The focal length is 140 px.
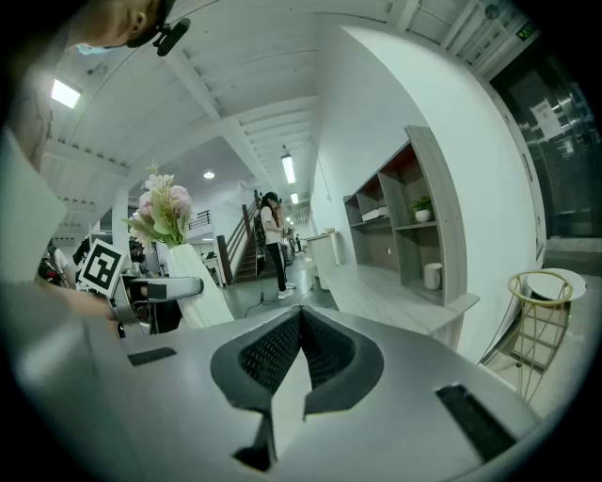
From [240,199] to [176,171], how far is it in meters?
1.91

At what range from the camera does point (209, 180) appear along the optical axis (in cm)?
311.0

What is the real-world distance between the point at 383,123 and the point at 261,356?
1.01 metres

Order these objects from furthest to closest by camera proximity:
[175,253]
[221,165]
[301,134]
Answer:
[221,165], [301,134], [175,253]

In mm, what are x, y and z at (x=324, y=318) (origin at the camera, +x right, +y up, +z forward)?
(15, -53, 85)

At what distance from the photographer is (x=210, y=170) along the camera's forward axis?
9.147 ft

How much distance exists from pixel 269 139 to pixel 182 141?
143.4cm

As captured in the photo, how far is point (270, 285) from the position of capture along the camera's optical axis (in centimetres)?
257.9

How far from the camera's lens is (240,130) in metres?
1.74

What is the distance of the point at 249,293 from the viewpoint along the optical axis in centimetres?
234.5

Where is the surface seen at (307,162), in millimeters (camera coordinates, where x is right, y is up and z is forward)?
(155, 1797, 3150)

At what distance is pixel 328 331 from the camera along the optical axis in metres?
0.08

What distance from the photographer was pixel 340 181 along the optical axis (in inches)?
61.50

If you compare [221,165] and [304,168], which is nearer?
[221,165]

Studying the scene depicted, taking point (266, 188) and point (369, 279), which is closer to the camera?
point (369, 279)

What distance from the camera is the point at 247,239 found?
3567 millimetres

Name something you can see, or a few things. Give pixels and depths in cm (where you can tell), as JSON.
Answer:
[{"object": "flowers", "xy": [161, 210]}, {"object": "person", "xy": [272, 240], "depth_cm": 196.2}]
